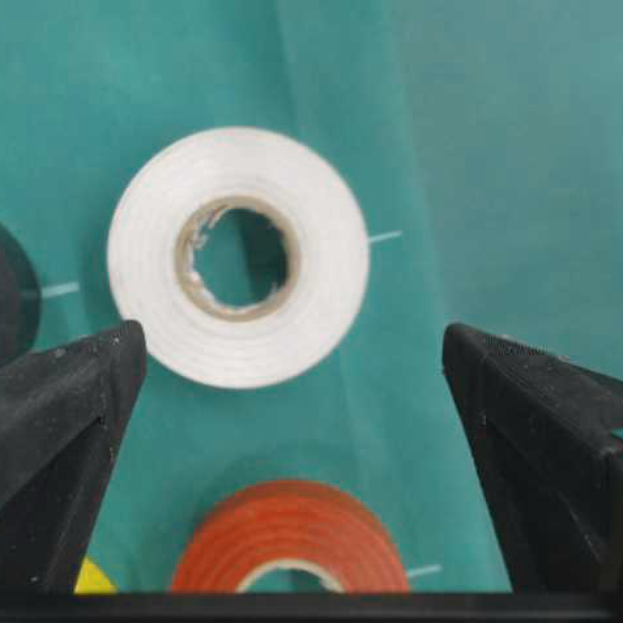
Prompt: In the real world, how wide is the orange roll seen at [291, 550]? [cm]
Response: 2.7 centimeters

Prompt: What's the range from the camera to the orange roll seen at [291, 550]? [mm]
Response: 255 millimeters

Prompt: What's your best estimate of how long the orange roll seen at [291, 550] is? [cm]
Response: 6.1 centimeters

